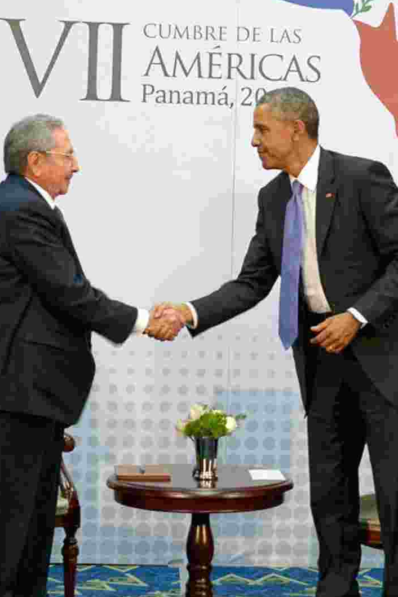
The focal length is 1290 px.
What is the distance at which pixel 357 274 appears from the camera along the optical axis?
4308 millimetres

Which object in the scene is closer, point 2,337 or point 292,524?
point 2,337

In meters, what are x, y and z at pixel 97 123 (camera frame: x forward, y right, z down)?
(5.85, -0.46, -0.80)

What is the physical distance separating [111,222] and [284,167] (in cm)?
159

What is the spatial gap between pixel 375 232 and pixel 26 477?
4.59ft

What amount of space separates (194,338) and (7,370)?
6.25ft

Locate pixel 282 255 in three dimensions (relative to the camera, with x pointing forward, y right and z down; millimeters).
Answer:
(4468, 290, -147)

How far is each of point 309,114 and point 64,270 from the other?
3.32 feet

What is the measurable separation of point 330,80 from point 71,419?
2.41 m

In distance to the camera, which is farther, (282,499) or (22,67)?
(22,67)

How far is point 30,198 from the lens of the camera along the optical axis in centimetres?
421

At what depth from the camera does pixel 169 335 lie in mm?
4762

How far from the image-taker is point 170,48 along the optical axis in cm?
587

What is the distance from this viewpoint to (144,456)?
19.5 ft

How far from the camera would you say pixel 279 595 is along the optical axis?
17.9 feet

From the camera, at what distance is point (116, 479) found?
448cm

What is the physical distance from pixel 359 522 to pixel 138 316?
1.07 m

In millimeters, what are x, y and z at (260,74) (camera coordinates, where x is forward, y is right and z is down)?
(5923, 284, -1029)

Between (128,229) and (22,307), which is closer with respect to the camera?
(22,307)

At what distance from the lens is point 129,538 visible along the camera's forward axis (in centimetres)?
597

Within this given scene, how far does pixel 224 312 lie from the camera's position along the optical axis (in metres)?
4.88
